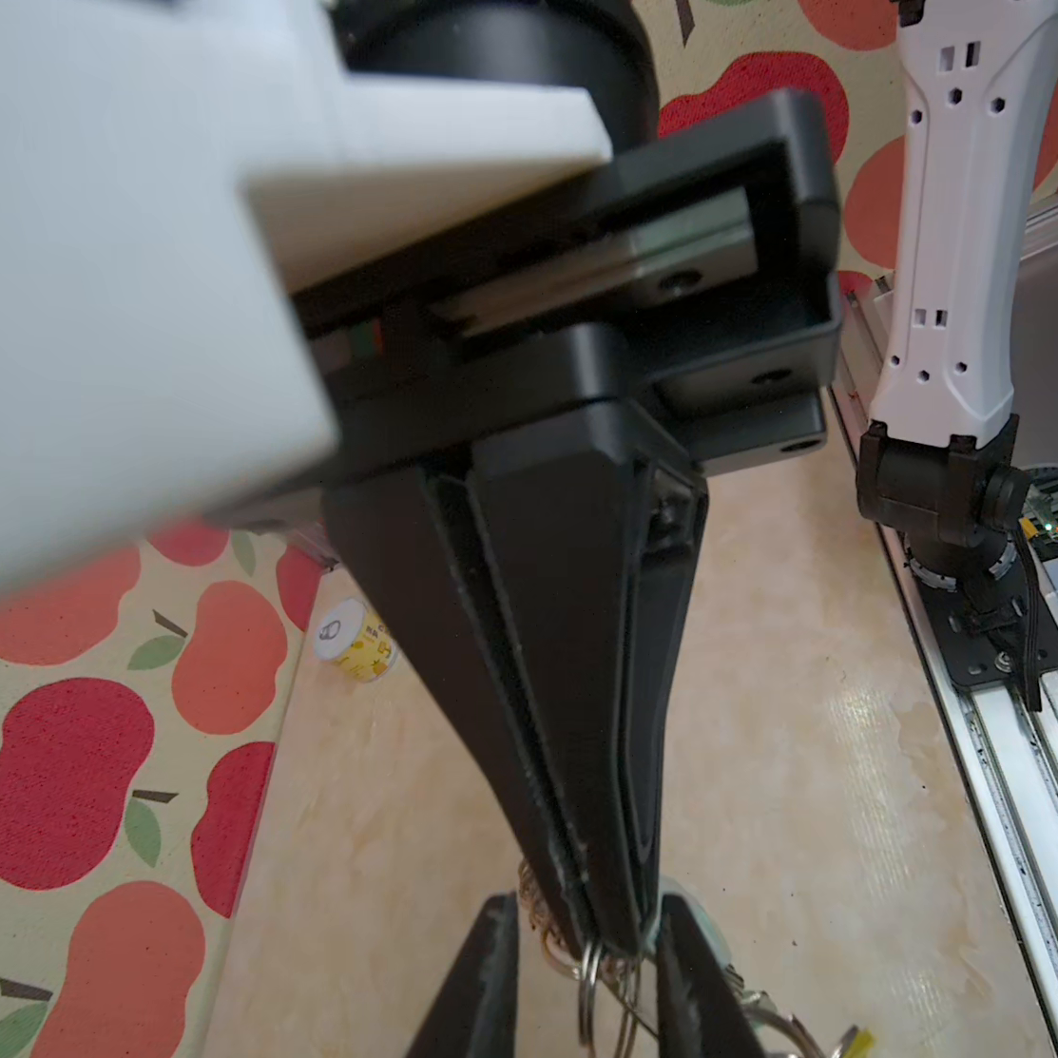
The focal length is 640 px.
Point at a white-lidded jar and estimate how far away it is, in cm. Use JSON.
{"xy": [354, 643], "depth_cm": 70.9}
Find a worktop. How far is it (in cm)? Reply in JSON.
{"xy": [791, 752], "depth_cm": 47.3}
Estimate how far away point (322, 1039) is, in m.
0.553
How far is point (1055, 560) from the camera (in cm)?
44.5
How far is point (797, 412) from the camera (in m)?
0.118
